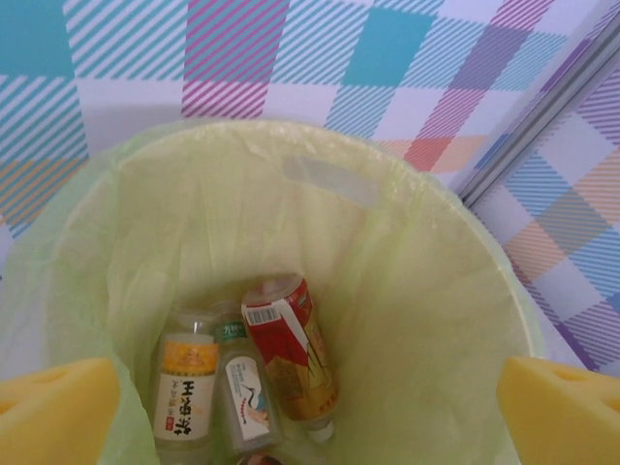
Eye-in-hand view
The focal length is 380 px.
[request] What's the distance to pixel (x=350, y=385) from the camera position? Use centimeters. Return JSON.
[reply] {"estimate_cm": 38.9}
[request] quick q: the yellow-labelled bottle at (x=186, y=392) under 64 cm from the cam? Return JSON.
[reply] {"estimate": true}
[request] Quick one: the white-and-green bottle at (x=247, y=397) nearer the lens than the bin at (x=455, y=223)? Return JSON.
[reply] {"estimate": false}
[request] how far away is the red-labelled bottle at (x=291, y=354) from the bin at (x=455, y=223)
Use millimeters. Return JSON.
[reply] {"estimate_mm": 201}
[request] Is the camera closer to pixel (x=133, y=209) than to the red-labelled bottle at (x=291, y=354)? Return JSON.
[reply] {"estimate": true}
